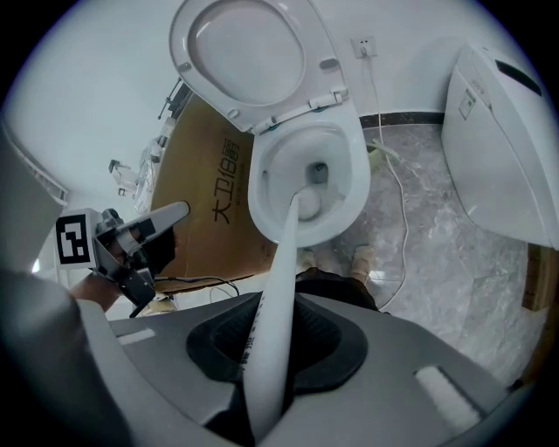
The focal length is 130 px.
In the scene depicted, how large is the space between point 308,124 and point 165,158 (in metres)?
0.440

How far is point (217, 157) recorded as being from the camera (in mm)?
442

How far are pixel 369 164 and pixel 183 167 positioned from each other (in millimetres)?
505

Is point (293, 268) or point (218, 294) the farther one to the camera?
point (218, 294)

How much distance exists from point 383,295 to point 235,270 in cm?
66.3

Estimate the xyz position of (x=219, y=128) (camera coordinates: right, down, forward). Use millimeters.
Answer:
(-238, -388, 433)

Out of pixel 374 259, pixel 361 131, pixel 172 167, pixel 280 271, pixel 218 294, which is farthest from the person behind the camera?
pixel 218 294

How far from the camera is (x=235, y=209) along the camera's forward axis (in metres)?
0.515

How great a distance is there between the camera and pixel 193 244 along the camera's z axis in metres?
0.376

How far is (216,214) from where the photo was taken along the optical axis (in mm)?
447

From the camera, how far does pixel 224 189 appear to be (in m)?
0.471

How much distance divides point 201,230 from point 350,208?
0.435 metres

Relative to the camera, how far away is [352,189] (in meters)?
0.256

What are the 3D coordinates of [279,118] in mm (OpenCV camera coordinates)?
(2, -351, 362)

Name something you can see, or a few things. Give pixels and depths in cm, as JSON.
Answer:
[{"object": "toilet brush", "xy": [279, 280], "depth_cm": 9.7}]

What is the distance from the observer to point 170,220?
15.0 centimetres

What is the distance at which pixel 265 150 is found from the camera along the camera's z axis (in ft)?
1.387

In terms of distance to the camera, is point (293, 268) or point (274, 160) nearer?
point (293, 268)
